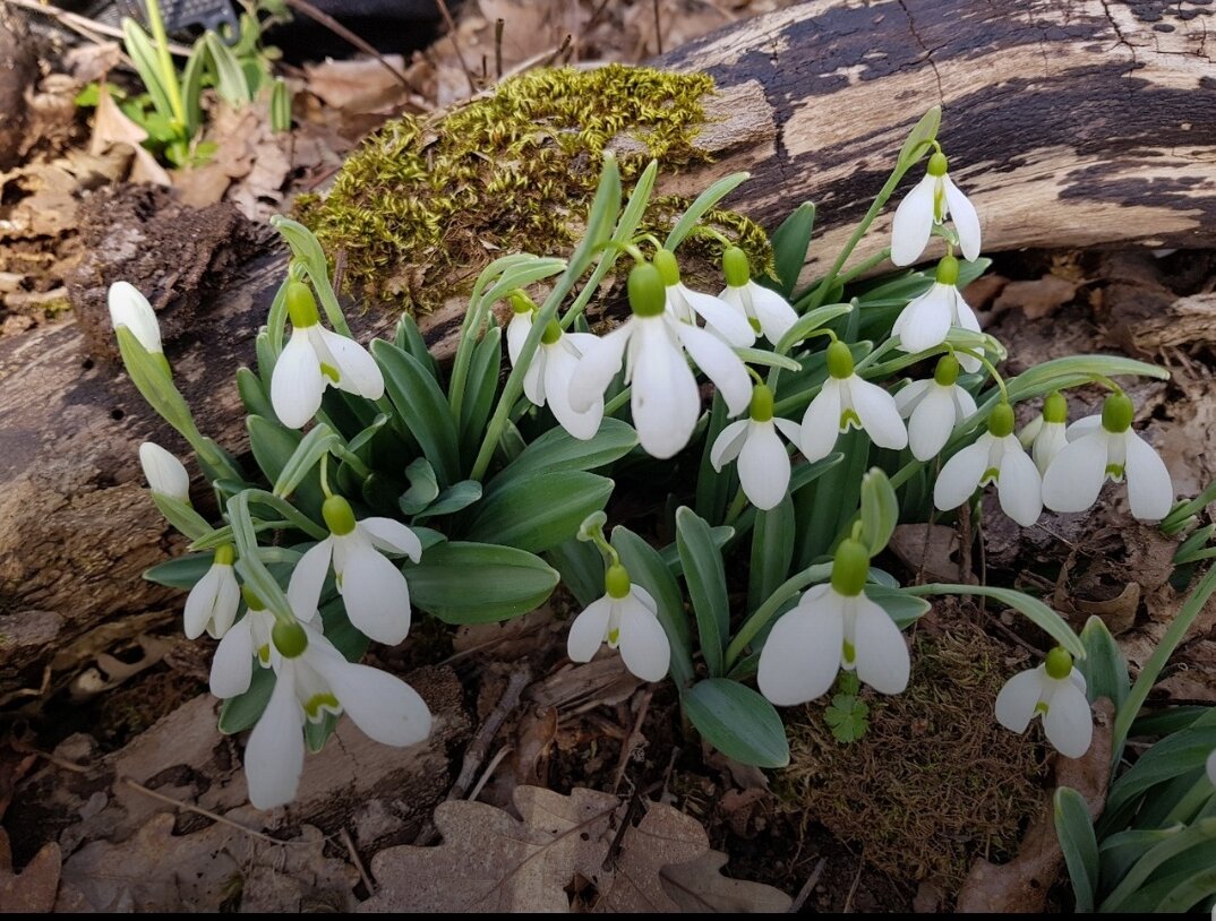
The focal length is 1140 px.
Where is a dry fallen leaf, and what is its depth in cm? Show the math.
Position in the image: (561, 859)
Endpoints: (375, 859), (787, 900)
Size in pixels = sqrt((787 - 375)^2 + (900 - 859)^2) = 414 px
Physical size: about 9.2 cm
Depth = focal length * physical size / size in pixels = 1140 * 9.2 / 414 = 25.3 cm
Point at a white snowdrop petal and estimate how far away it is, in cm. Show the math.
Position in the image: (276, 747)
Endpoints: (266, 808), (289, 664)
Size in pixels = sqrt((289 - 266)^2 + (808 - 664)^2) = 146 px
Physical size: about 2.5 cm
Depth = focal length * physical size / size in pixels = 1140 * 2.5 / 146 = 19.5 cm
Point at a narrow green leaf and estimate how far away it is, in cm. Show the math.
Position in the image: (737, 722)
Endpoints: (692, 688), (788, 760)
Size in pixels = sqrt((788 - 692)^2 + (760 - 688)^2) = 120 px
Physical size: about 2.6 cm
Depth = focal length * physical size / size in pixels = 1140 * 2.6 / 120 = 24.7 cm
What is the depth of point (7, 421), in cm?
28.4
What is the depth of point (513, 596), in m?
0.245
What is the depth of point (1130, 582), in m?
0.281
